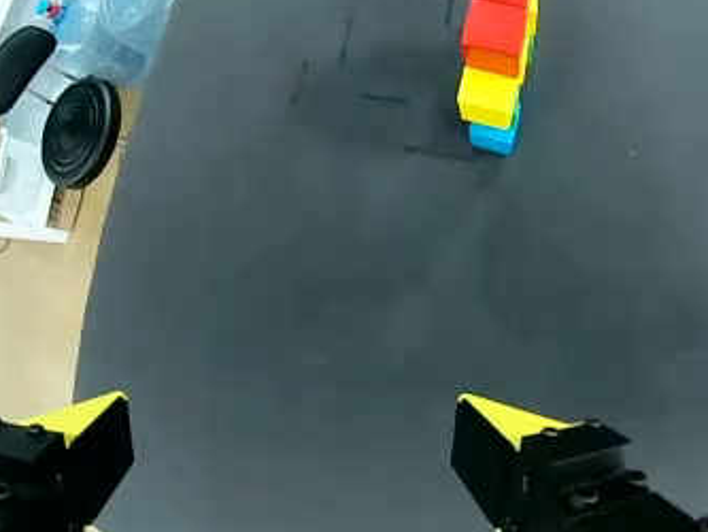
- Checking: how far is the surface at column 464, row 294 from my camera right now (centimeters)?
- I'd say 31.1 centimeters.
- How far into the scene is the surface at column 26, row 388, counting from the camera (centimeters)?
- Looks like 149.5 centimeters.
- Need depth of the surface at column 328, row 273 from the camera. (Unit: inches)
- 13.4 inches or so.
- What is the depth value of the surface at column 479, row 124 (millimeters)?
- 277 millimeters, roughly.
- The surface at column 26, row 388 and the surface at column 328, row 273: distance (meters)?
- It comes to 1.865 meters.
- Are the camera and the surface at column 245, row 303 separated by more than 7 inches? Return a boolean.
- true
